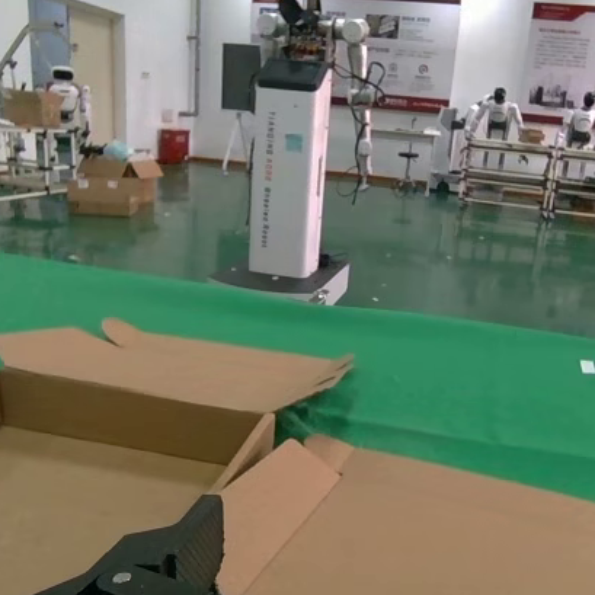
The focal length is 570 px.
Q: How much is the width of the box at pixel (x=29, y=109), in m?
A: 0.294m
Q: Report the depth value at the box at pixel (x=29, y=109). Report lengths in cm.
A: 464.4cm
